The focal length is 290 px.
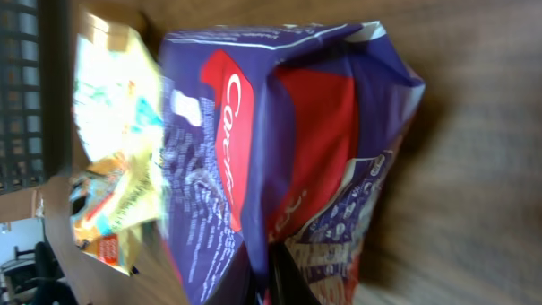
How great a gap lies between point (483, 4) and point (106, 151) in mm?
328

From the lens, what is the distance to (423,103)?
119mm

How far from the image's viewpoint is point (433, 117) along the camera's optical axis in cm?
11.7

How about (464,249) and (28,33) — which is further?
(28,33)

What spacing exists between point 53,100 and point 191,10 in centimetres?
37.0

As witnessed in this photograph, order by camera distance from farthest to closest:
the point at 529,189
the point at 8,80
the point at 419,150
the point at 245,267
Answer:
the point at 8,80, the point at 419,150, the point at 529,189, the point at 245,267

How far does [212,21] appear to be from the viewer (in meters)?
0.204

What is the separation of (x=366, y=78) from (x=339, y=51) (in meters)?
0.012

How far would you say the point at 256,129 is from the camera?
7.5cm

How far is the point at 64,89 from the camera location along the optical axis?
460mm

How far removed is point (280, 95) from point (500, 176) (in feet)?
0.288

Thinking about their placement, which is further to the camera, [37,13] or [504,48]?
[37,13]

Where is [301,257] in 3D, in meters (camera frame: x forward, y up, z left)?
(0.094, -0.033, -0.010)

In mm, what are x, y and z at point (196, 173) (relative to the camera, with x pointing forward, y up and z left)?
(124, -9, 32)

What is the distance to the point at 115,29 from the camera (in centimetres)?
23.8

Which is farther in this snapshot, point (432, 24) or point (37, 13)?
point (37, 13)

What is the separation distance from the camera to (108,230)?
246 mm

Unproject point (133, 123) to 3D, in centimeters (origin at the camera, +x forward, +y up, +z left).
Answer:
(21.7, 2.2, 10.4)

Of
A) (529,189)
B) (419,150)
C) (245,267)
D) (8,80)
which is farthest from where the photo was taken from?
(8,80)

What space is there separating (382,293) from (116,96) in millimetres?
262

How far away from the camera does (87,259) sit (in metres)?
0.498

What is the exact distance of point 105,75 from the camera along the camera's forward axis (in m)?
0.255

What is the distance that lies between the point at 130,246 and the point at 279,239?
256mm
